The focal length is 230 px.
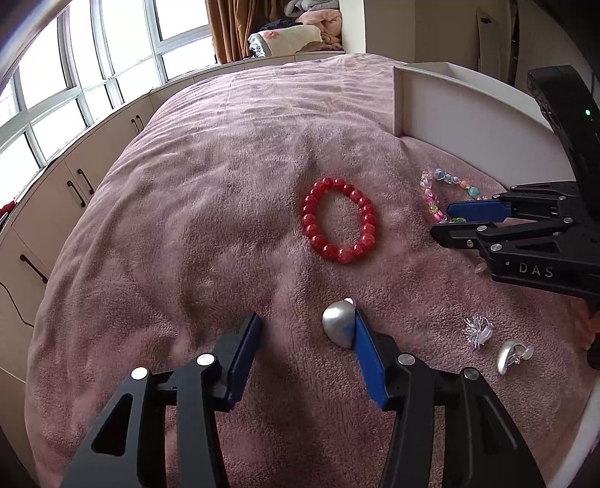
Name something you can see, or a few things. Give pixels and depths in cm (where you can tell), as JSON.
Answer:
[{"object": "red bead bracelet", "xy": [339, 219]}, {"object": "silver shell-shaped earring", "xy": [338, 325], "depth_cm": 10.6}]

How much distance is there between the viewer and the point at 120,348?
0.103 metres

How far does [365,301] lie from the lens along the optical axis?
4.78 inches

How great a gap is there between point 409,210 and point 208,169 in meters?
0.186

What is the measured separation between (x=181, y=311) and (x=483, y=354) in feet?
0.585

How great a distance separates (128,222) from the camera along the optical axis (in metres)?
0.163

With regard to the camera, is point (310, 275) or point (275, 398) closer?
point (275, 398)

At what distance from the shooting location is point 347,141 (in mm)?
218

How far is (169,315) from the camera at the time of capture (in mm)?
119

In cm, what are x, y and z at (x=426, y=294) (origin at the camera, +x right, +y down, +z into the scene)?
(7.2, 2.0, 12.0)

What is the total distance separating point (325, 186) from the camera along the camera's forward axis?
17.7 cm

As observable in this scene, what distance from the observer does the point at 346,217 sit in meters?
0.159

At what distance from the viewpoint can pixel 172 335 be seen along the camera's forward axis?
4.43 inches

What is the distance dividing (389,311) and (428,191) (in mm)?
118

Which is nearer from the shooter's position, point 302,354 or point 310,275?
point 302,354

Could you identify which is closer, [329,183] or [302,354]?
[302,354]

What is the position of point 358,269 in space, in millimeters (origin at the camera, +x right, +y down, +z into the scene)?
(33, 6, 134)

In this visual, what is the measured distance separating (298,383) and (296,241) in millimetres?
85
